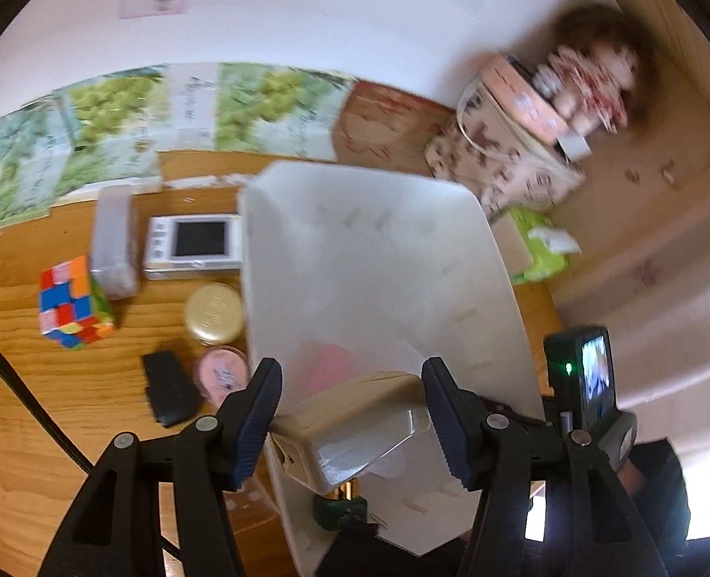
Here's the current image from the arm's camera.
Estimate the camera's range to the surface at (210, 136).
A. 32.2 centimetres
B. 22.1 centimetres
A. 32.2 centimetres
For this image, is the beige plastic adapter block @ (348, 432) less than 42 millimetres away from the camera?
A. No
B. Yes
A. No
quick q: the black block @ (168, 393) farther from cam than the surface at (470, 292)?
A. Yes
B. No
B. No
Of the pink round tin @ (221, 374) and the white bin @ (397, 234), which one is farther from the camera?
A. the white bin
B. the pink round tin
A. the white bin
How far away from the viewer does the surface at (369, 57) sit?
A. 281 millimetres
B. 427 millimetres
A. 281 millimetres
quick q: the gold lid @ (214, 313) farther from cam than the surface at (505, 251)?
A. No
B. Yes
A. No
